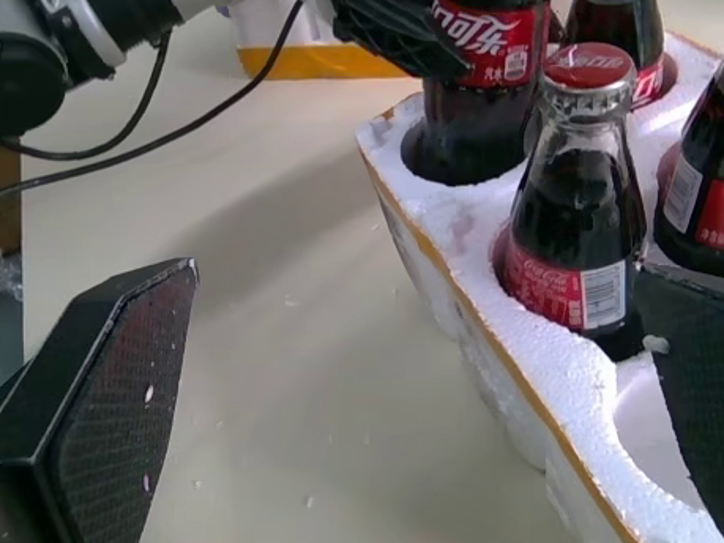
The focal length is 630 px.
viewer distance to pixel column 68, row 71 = 0.319 metres.
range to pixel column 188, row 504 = 0.313 metres.
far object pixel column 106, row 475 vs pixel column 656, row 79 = Pixel column 656, row 79.
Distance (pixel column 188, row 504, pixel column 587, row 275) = 0.221 metres.
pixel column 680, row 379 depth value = 0.090 metres.
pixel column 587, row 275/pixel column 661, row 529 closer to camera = Pixel column 661, row 529.
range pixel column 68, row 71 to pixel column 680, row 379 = 0.328 metres.
